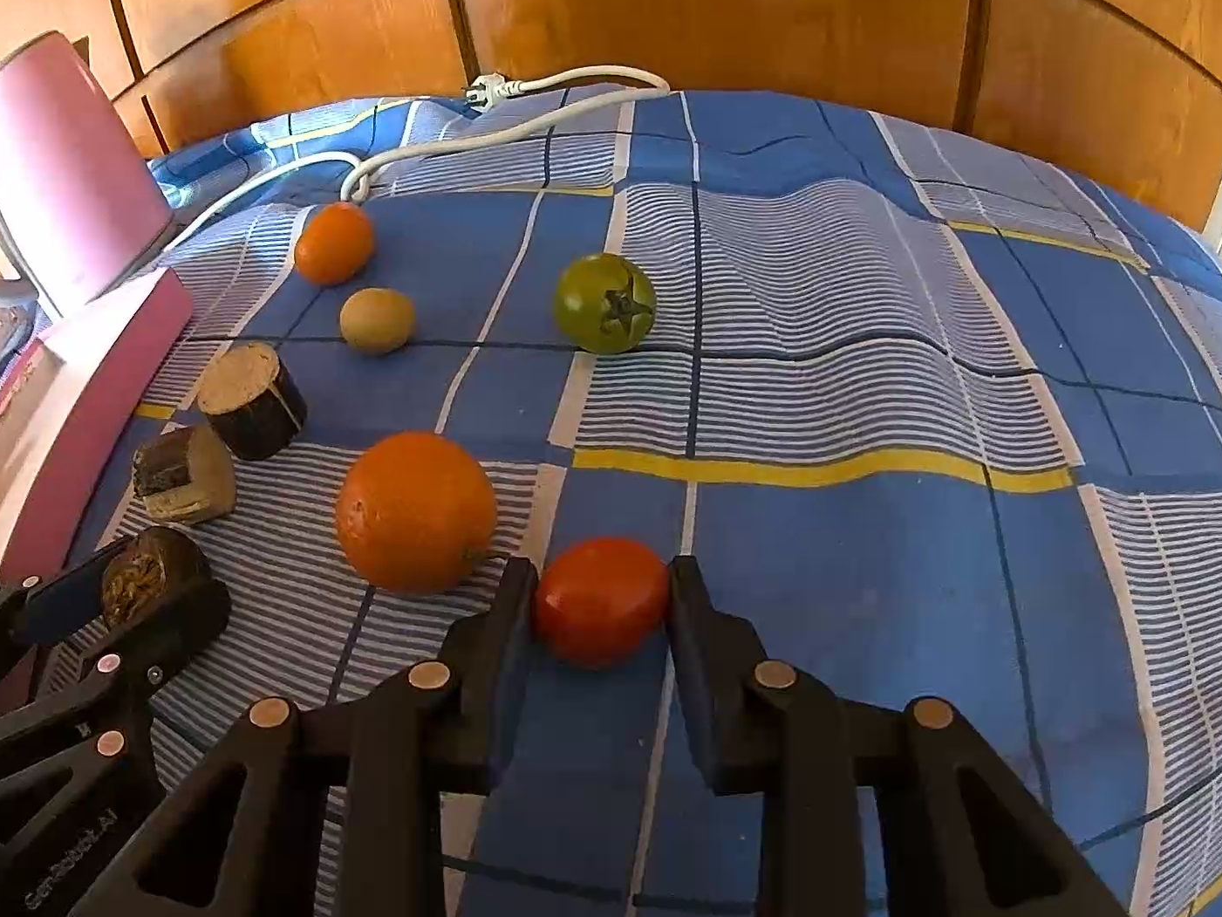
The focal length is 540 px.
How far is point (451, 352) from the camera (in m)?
0.186
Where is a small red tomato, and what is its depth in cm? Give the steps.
Position in the image: (602, 599)
Edges: (534, 602), (667, 602)
Apparent size = 667 - 534 = 133 px
True size: about 2.7 cm
Depth = focal length * true size / apparent size = 540 * 2.7 / 133 = 11.0 cm
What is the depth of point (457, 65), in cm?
34.0
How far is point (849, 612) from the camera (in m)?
0.111
